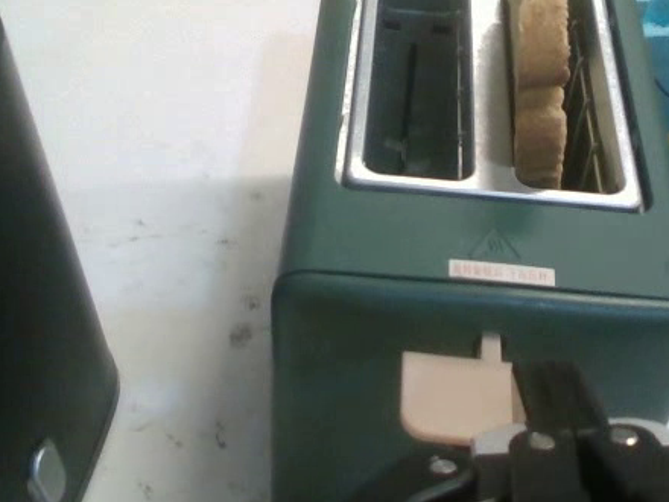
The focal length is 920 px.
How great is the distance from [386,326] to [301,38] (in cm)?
38.0

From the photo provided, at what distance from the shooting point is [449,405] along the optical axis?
0.25m

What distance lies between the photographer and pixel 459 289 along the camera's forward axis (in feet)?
0.85

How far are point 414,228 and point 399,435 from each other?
0.249 feet

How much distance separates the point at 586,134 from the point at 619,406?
105 millimetres

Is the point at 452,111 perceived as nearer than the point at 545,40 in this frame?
No

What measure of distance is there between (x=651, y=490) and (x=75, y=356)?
0.27 m

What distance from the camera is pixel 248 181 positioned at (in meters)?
0.51

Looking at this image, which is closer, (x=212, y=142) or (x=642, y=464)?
(x=642, y=464)

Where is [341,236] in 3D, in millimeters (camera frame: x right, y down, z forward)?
(2, -4, 269)

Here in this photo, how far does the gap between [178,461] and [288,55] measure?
0.30 metres

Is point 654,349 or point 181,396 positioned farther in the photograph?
point 181,396

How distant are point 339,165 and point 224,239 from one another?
0.20 m

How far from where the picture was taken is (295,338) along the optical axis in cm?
27.0

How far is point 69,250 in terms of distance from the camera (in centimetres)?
34.6

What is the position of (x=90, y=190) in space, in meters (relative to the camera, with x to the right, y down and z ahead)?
(-0.129, -0.032, 0.500)

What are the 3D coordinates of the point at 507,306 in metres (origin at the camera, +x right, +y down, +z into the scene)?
(0.049, 0.016, 0.257)

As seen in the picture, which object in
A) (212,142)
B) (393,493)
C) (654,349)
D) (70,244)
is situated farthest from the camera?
(212,142)

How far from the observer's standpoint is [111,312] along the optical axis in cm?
44.3

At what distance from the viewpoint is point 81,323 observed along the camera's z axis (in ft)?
1.18

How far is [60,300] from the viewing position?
1.107 ft

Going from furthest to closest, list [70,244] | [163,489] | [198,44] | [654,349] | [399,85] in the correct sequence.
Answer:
[198,44], [399,85], [163,489], [70,244], [654,349]

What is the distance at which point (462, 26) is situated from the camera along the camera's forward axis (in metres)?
0.36
